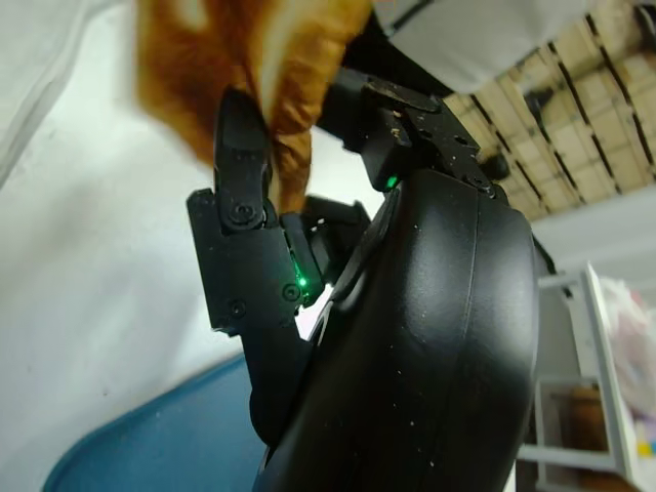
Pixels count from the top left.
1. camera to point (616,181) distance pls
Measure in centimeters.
228.8 cm
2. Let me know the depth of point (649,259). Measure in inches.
97.3 in
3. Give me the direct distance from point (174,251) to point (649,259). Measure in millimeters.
3651 mm
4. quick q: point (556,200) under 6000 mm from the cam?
Yes
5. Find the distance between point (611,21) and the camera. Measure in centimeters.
178.2 cm
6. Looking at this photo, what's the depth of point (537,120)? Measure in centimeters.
226.8 cm
